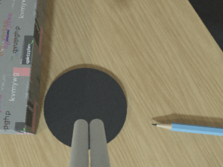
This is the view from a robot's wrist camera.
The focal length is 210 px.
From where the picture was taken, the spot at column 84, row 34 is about 25 cm away.
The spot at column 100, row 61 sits 24 cm from the camera.
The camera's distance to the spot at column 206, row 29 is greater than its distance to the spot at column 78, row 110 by 5 cm.
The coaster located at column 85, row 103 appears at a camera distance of 22 cm.
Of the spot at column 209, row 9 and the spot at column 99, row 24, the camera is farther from the spot at column 209, row 9.
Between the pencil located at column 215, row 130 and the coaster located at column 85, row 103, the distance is 13 cm.
